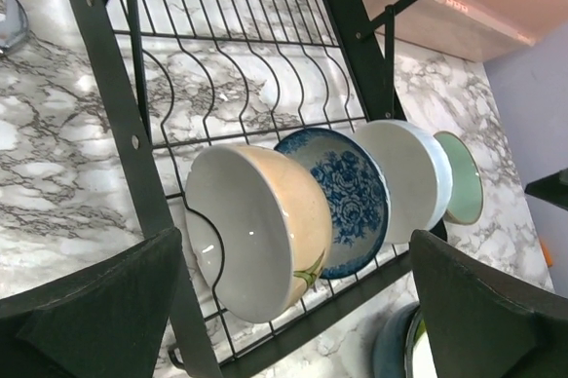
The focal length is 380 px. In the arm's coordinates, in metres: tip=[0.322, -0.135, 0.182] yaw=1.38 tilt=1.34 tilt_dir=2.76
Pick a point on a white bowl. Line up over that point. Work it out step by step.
White bowl: pixel (407, 180)
Spot straight below the gripper: (153, 287)
Error right in the picture ≈ 0.174 m
Error up in the picture ≈ 0.098 m
Picture right, in the arm's axes = (cos(yaw), sin(yaw)) = (cos(1.38), sin(1.38)) = (0.190, 0.982)
Picture up, in the arm's axes = (-sin(yaw), cos(yaw)) = (-0.982, 0.190)
Move = error right · picture right + error up · picture up = 0.174 · (0.190, 0.982) + 0.098 · (-0.982, 0.190) = (-0.063, 0.189) m
Target = tip + move = (0.322, -0.135) + (-0.063, 0.189) = (0.259, 0.054) m
Distance to move = √((-0.063)² + 0.189²) = 0.199 m
Lined up before the move (within 0.02 m)? 0.199 ≥ 0.02, so no
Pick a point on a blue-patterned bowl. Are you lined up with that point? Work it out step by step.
Blue-patterned bowl: pixel (349, 196)
Spot straight below the gripper: (153, 287)
Error right in the picture ≈ 0.133 m
Error up in the picture ≈ 0.083 m
Picture right, in the arm's axes = (cos(yaw), sin(yaw)) = (cos(1.38), sin(1.38)) = (0.190, 0.982)
Picture up, in the arm's axes = (-sin(yaw), cos(yaw)) = (-0.982, 0.190)
Move = error right · picture right + error up · picture up = 0.133 · (0.190, 0.982) + 0.083 · (-0.982, 0.190) = (-0.056, 0.146) m
Target = tip + move = (0.322, -0.135) + (-0.056, 0.146) = (0.266, 0.011) m
Distance to move = √((-0.056)² + 0.146²) = 0.156 m
Lined up (within 0.02 m)? 0.156 ≥ 0.02, so no
